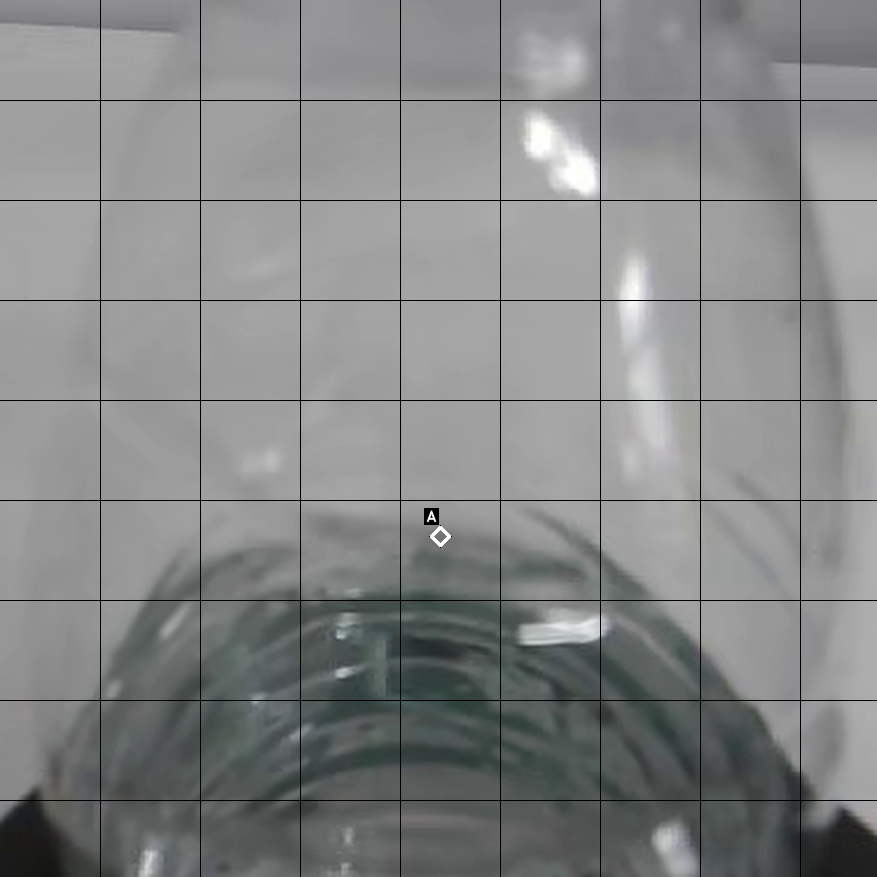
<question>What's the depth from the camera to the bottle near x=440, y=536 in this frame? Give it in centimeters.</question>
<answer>It's 27.8 cm away.</answer>
